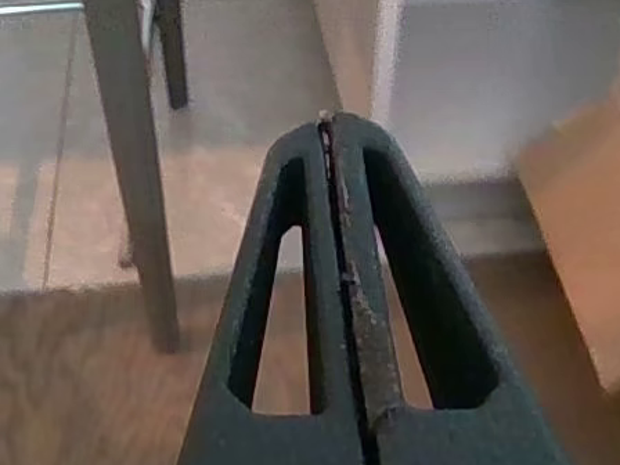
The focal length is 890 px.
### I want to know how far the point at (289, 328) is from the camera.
95.3 centimeters.

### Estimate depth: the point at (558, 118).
99.1 centimeters.

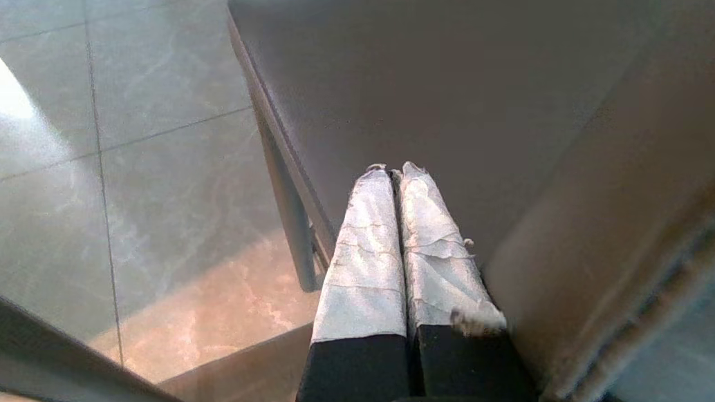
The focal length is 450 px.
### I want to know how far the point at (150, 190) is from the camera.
100.8 centimeters.

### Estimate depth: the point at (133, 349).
79.1 centimeters.

